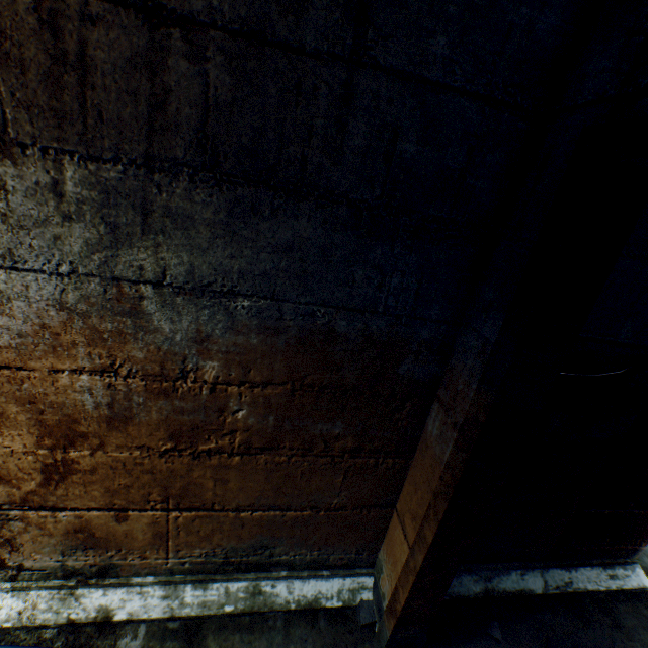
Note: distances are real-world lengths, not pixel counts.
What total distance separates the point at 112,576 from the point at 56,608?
24 cm

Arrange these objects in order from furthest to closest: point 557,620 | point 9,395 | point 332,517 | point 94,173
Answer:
point 557,620, point 332,517, point 9,395, point 94,173

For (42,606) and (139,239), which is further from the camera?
(42,606)

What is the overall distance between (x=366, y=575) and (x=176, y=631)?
93 cm

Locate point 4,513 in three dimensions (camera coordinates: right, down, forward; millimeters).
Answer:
(-1244, 739, 1262)

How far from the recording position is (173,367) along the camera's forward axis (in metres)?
1.11

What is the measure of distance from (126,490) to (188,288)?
0.91 m

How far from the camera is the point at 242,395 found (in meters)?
1.20

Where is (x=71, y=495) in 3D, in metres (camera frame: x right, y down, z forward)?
(-0.99, 0.67, 1.27)

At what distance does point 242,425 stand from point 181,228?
74cm

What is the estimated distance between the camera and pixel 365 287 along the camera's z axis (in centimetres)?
109

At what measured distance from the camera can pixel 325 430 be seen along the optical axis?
1315 millimetres

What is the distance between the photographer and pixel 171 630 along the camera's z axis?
149 centimetres

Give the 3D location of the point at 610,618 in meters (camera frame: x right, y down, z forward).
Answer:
(1.65, 1.69, 1.87)

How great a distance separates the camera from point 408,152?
0.94 meters

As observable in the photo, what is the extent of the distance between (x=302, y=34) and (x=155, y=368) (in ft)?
3.45

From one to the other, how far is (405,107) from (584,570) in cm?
273

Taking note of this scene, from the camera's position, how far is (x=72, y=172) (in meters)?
0.86

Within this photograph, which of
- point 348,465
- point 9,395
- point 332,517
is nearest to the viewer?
point 9,395

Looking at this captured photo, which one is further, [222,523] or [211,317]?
[222,523]

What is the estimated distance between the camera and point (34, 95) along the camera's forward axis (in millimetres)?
784

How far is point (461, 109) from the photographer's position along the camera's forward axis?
2.99 ft

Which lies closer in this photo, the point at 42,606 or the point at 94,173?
the point at 94,173
